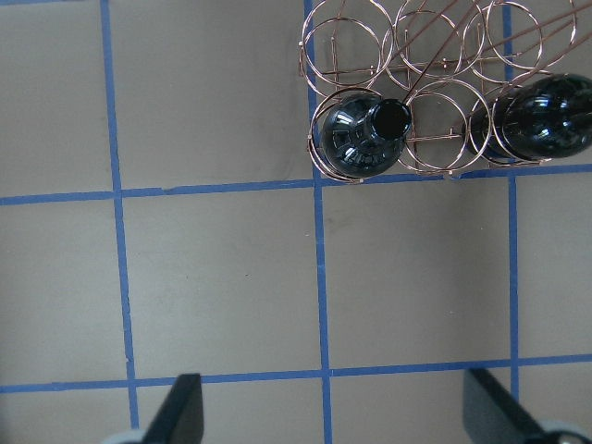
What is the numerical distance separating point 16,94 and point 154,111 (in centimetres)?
16.8

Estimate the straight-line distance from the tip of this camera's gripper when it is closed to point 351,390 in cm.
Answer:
41.8

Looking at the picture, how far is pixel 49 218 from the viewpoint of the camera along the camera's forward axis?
20.68 inches

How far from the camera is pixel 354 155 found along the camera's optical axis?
0.345 m

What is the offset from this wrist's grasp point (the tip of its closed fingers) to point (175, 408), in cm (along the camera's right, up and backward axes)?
(-4.6, 0.7, 4.0)

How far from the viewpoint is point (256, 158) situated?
20.53 inches

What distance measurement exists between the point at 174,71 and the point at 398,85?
0.270m

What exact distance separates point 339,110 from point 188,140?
233mm

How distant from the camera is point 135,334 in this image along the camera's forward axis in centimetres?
53.7

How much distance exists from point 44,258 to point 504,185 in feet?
1.886

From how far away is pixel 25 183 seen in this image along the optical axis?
0.522m

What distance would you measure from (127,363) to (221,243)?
0.194 m

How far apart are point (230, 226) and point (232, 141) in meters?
0.104

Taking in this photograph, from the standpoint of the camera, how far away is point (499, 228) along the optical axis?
0.528 m

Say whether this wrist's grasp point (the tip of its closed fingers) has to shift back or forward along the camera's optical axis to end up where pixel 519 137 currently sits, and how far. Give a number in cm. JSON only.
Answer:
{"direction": "forward", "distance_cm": 22.3}

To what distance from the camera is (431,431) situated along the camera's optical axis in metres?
0.547

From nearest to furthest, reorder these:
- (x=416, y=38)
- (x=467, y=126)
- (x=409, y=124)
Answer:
(x=409, y=124)
(x=467, y=126)
(x=416, y=38)

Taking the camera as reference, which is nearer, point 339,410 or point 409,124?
point 409,124

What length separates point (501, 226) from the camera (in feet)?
1.731

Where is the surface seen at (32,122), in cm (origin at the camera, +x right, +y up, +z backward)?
(-32.6, 11.7, -51.7)

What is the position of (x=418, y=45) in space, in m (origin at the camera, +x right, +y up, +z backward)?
(0.141, 0.208, -0.513)

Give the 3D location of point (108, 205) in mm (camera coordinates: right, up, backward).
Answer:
(-237, 16, -524)

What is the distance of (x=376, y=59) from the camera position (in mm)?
513

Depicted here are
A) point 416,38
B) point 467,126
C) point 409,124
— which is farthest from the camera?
point 416,38

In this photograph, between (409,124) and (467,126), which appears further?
(467,126)

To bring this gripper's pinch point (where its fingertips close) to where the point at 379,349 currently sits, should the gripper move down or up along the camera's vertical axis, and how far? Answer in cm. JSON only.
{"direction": "down", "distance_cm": 10.4}

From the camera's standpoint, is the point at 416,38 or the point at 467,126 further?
the point at 416,38
